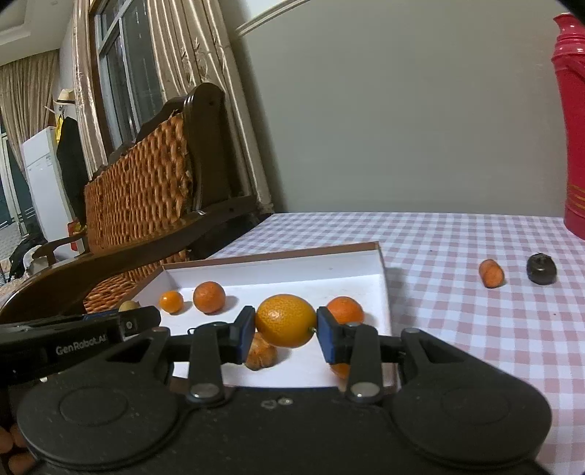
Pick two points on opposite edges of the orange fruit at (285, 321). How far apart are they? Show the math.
True size ≈ 2.7 cm
Endpoints: (282, 346), (289, 294)
Size in pixels = √((289 - 282)² + (346 - 294)²) = 52 px
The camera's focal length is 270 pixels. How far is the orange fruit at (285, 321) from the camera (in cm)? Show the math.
Distance = focal length · true size / size in pixels = 270 · 2.7 / 52 = 14.0 cm
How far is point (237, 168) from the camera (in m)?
0.715
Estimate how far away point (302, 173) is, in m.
0.683
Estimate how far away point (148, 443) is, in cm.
3.6
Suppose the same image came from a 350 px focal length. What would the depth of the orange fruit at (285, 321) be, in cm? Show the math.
Distance = focal length · true size / size in pixels = 350 · 2.7 / 52 = 18.2 cm
